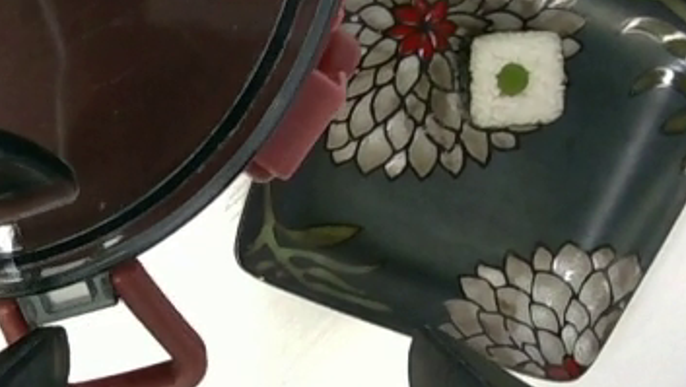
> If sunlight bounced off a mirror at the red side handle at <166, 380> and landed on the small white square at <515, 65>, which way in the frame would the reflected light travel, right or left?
Right
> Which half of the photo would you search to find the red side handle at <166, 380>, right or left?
Left
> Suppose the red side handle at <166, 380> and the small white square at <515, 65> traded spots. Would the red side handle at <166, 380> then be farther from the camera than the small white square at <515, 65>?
Yes
